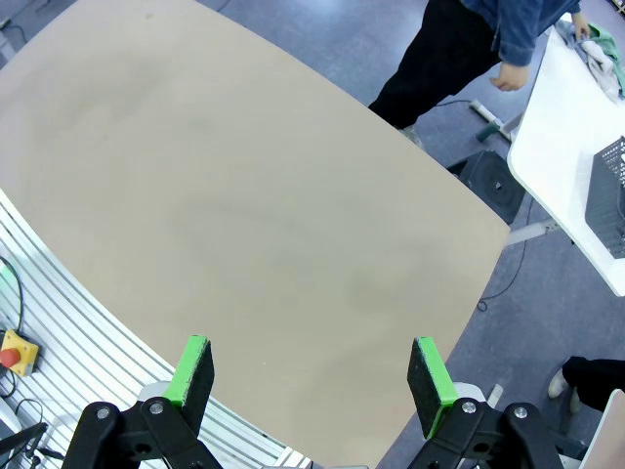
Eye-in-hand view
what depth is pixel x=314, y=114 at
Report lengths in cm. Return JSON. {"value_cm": 65.2}
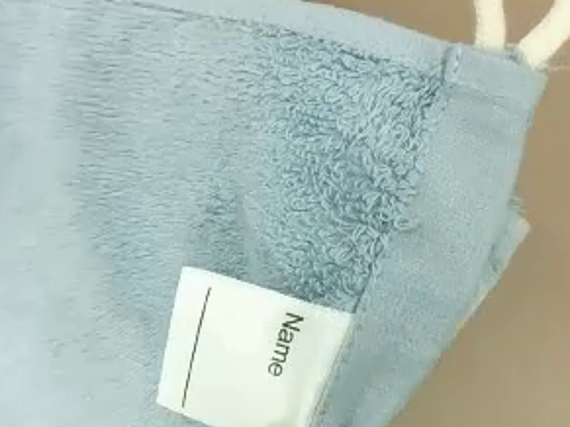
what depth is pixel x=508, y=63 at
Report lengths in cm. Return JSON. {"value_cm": 11.2}
